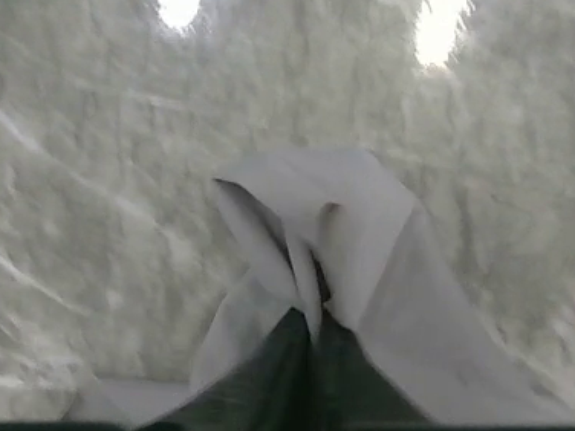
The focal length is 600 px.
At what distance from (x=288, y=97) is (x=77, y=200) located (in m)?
0.057

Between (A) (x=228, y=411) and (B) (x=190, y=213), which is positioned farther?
(B) (x=190, y=213)

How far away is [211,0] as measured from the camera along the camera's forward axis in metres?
0.141

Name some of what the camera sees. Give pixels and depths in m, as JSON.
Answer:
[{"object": "underwear", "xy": [364, 257], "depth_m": 0.142}]

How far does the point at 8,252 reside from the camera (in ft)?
0.506

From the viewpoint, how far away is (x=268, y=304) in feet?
0.495

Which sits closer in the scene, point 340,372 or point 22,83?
point 340,372

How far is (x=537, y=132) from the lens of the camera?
0.140 meters

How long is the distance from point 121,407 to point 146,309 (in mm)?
27

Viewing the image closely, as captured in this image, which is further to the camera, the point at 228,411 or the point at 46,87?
the point at 46,87

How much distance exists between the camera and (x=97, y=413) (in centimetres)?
15.8

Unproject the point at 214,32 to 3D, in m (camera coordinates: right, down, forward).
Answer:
(-0.016, -0.042, 0.142)

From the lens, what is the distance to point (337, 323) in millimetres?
131

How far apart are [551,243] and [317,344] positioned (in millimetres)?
67

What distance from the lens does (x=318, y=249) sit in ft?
0.461

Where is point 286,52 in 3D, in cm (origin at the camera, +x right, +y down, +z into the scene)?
(0.0, -3.7, 14.1)

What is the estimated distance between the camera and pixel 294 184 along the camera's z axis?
0.142m

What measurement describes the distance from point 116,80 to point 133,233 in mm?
36
